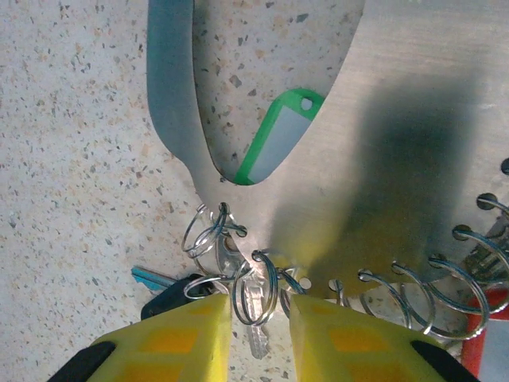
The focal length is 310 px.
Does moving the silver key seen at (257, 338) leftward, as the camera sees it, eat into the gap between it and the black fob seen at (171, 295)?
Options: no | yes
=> yes
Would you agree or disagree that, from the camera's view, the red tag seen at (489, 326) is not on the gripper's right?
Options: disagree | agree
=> disagree
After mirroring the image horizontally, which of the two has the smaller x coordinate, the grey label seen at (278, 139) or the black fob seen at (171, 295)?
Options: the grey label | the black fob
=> the grey label
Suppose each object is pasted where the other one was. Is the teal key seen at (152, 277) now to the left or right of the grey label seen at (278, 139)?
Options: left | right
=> right
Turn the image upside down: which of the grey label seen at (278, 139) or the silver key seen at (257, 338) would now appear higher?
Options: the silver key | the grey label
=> the silver key
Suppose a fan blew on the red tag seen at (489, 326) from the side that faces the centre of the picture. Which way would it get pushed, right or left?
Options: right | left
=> right
